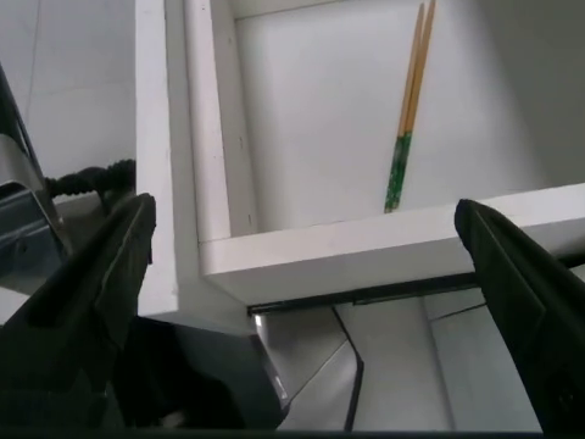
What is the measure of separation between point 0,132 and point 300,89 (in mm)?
272

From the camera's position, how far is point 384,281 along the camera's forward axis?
1.081 ft

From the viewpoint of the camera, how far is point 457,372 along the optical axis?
0.50 m

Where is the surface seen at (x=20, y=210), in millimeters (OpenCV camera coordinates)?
(-221, -7, 318)

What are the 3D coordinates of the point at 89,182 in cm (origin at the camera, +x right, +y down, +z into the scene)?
(-29.4, -5.4, 57.2)

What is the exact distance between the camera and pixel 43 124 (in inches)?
36.88

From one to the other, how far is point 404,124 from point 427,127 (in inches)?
0.85

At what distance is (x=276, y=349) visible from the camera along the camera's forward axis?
1.520 feet

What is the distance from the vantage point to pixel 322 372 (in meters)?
0.45

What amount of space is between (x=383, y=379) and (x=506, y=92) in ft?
1.57

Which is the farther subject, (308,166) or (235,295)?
(308,166)

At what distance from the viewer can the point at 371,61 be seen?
15.82 inches

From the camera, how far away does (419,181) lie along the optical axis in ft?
1.18

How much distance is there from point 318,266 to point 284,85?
9.03 inches

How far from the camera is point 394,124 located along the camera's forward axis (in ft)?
1.24

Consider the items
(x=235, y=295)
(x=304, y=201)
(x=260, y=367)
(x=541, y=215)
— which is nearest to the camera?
(x=541, y=215)

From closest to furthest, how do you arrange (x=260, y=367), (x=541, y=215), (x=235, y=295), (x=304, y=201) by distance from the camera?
(x=541, y=215) < (x=235, y=295) < (x=304, y=201) < (x=260, y=367)

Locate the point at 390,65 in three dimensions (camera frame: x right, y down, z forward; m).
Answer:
(0.097, -0.153, 0.399)

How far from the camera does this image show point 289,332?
468 millimetres

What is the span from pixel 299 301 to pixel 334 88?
0.682 ft

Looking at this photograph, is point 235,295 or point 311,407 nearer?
point 235,295

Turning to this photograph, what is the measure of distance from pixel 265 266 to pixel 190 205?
51 mm
